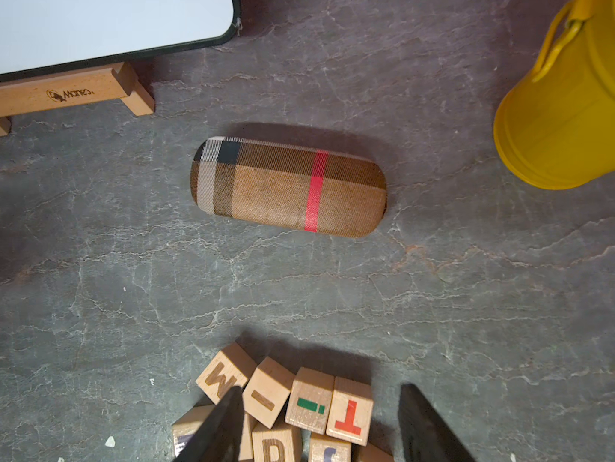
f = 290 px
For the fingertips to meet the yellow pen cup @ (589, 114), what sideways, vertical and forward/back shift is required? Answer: 149 mm right, 76 mm up and 111 mm forward
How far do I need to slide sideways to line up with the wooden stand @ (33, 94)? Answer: 231 mm left
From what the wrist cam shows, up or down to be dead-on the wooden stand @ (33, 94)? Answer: up
